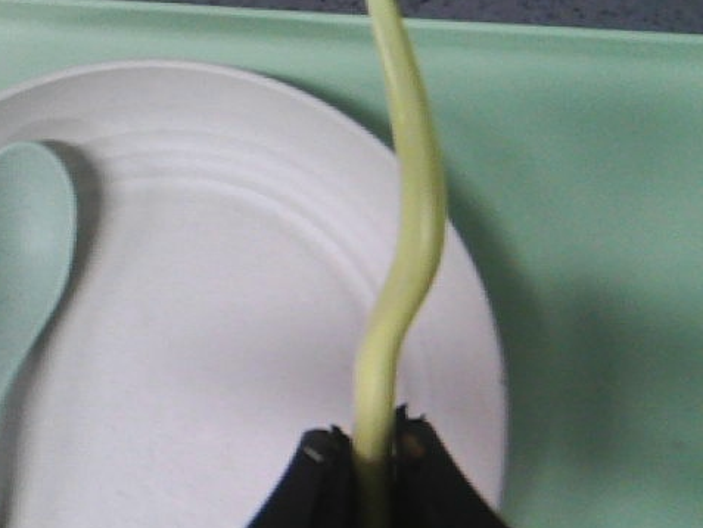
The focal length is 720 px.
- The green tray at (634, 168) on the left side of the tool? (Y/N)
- N.
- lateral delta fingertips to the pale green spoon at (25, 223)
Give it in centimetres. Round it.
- The lateral move that lines the hand up with the pale green spoon at (25, 223) is 11 centimetres left.
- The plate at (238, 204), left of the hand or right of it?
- To center on the plate at (238, 204), the arm must translate left.
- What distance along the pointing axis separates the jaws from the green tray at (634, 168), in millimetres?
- The fingertips would draw even with the green tray at (634, 168) after a forward move of 143 millimetres.
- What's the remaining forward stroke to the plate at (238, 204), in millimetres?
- For the fingertips to be even with the plate at (238, 204), the arm must advance 141 millimetres.
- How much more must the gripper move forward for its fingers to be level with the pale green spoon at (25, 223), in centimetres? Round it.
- The approach-axis offset between the TCP and the pale green spoon at (25, 223) is 14 centimetres.
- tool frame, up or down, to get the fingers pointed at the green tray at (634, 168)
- For pointing at the green tray at (634, 168), the required vertical shift in the gripper's frame is up.
